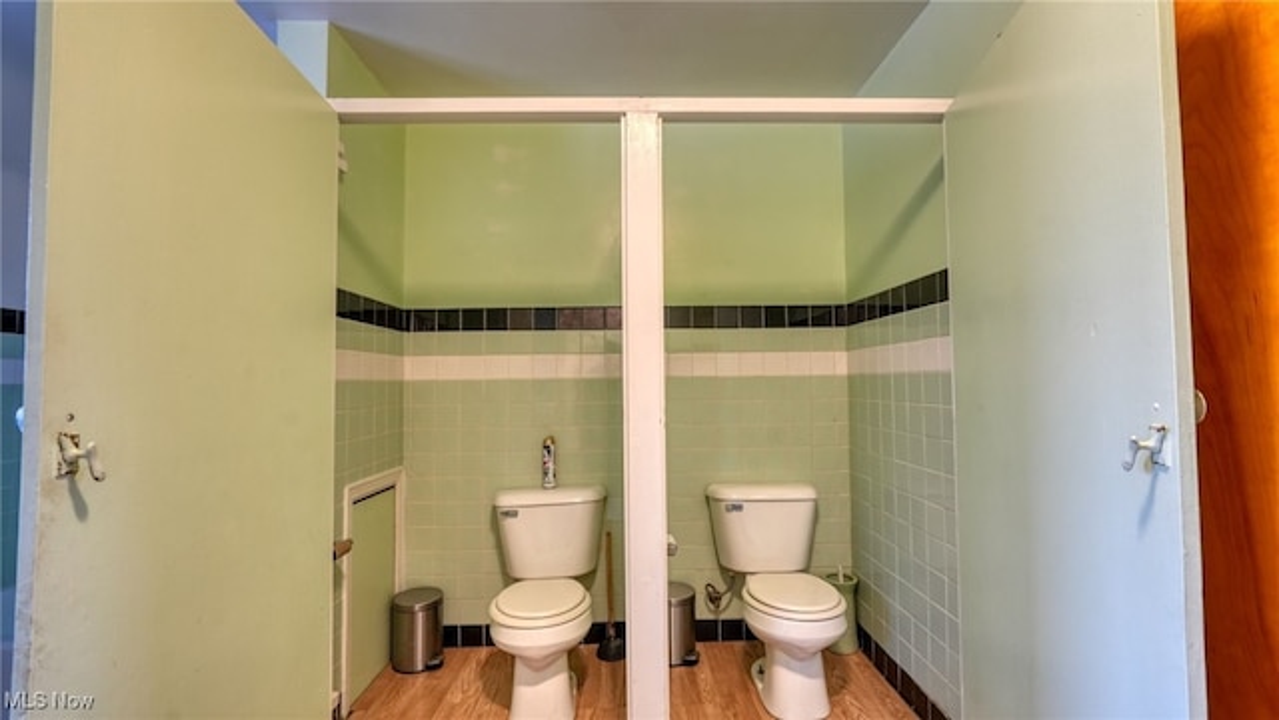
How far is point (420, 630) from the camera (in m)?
2.17
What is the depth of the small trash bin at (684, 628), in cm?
219.1
